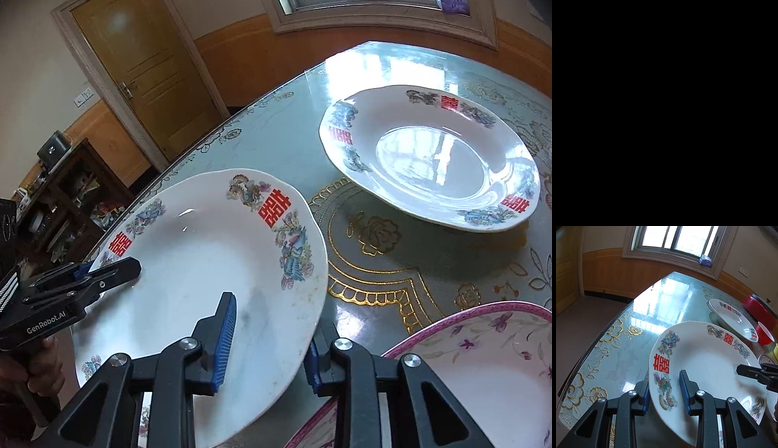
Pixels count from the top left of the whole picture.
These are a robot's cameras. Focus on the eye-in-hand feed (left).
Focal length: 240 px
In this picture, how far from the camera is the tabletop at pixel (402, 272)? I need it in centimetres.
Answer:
The depth is 13.1 cm.
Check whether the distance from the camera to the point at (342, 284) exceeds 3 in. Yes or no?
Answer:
yes
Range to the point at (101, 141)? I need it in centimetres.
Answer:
160.5 cm.
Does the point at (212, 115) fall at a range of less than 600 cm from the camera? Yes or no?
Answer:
yes
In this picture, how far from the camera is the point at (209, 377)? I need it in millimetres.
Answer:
Estimated at 61 mm.
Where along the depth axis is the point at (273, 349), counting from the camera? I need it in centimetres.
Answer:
I'd say 8.7 cm.
